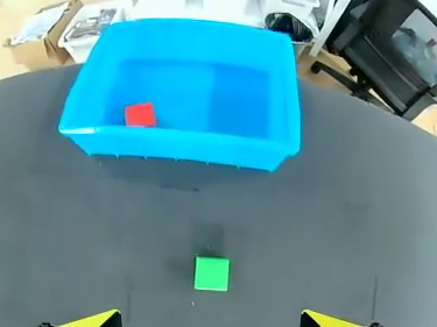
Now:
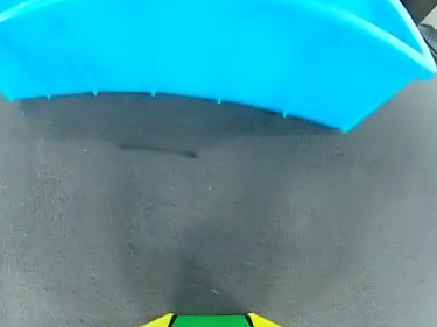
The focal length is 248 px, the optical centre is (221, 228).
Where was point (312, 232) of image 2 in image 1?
[252, 222]
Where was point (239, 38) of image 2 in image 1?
[214, 143]
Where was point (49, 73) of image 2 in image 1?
[119, 146]
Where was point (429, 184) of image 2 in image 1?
[331, 193]
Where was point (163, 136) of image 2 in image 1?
[183, 182]
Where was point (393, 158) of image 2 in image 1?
[303, 181]
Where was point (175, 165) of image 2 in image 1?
[189, 195]
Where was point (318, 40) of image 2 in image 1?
[246, 143]
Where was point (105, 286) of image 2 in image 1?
[160, 250]
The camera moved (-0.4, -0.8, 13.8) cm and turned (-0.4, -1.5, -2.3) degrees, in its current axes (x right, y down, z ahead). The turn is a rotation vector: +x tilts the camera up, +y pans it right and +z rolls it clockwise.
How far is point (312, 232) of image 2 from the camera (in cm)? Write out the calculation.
Same point in image 1: (252, 222)
Lens distortion: too large to triangulate
Depth by eye: about 10.6 cm
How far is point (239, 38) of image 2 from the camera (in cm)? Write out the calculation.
Same point in image 1: (214, 143)
Lens distortion: too large to triangulate
Depth by eye: about 6.8 cm
